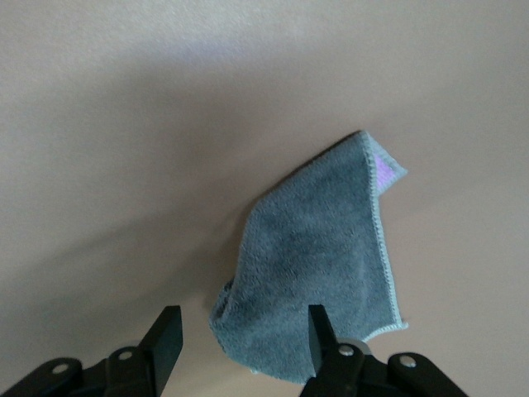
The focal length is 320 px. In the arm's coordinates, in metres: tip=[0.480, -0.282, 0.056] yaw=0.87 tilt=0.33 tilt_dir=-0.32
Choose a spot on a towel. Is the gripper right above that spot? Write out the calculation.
Towel: pixel (312, 250)
Going straight down, the gripper lands at: (239, 263)
Gap right in the image ≈ 0.049 m
Gap up in the image ≈ 0.004 m
Image right, in the arm's axes = (cos(yaw), sin(yaw)) = (cos(0.87), sin(0.87)) = (0.645, 0.764)
Image up, in the arm's axes = (-sin(yaw), cos(yaw)) = (-0.764, 0.645)
Move = gap right * image right + gap up * image up = 0.049 * (0.645, 0.764) + 0.004 * (-0.764, 0.645) = (0.029, 0.040) m
Target = tip + move = (0.480, -0.282) + (0.029, 0.040) = (0.509, -0.242) m
Distance to move = sqrt(0.029^2 + 0.040^2) = 0.049 m
Lined up (within 0.02 m)? 0.049 >= 0.02, so no
